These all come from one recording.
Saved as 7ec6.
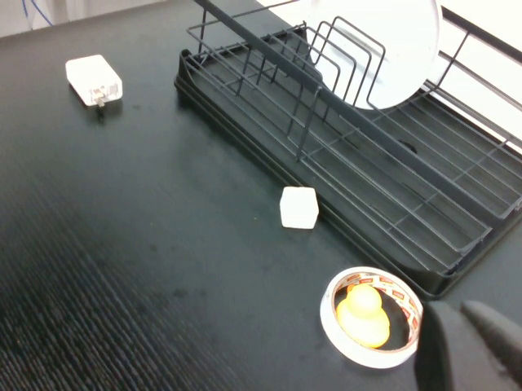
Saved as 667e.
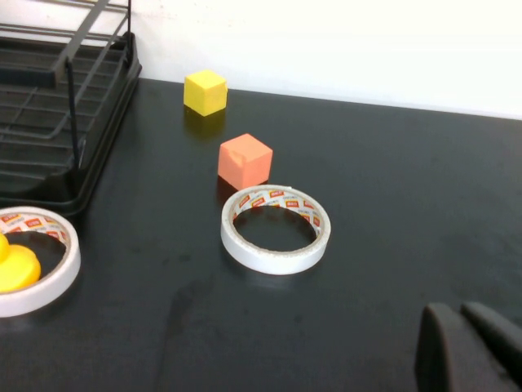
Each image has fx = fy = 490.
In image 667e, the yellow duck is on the left.
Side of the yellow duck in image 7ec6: right.
